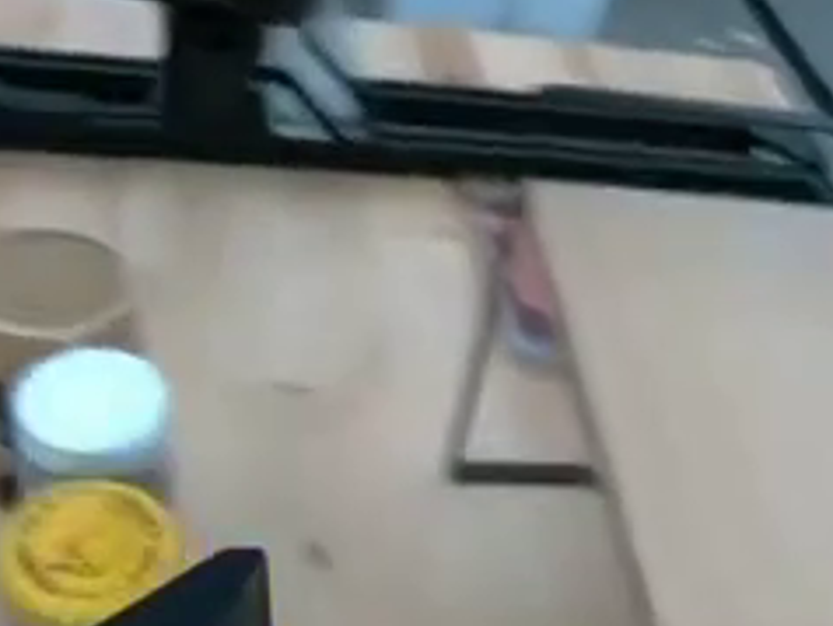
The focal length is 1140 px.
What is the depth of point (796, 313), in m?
0.379
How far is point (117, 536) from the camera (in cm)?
30.9
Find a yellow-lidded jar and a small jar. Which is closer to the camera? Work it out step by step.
Yellow-lidded jar: pixel (89, 533), depth ≈ 30.7 cm
Small jar: pixel (89, 403), depth ≈ 34.2 cm
Depths: 30.7 < 34.2
Closer to the camera: yellow-lidded jar
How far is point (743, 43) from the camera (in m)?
2.579
